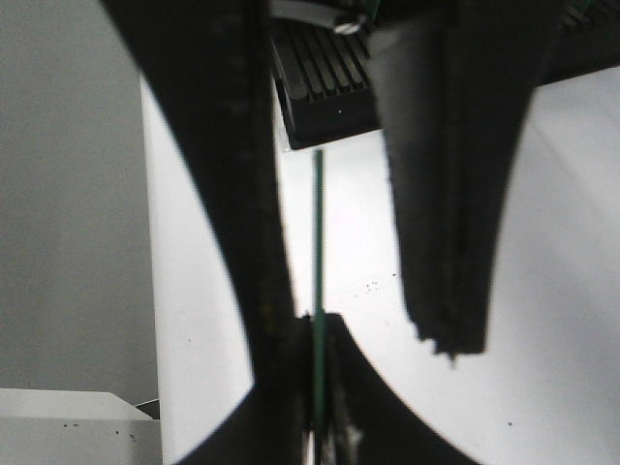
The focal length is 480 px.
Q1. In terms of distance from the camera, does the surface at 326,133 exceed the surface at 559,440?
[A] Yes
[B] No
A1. [A]

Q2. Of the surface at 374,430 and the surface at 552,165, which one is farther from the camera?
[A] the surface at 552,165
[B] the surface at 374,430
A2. [A]

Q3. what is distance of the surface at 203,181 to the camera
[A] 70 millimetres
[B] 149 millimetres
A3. [A]

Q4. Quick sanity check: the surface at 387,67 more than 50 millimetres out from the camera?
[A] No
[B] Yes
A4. [B]

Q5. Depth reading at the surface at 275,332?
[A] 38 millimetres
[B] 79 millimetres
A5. [B]

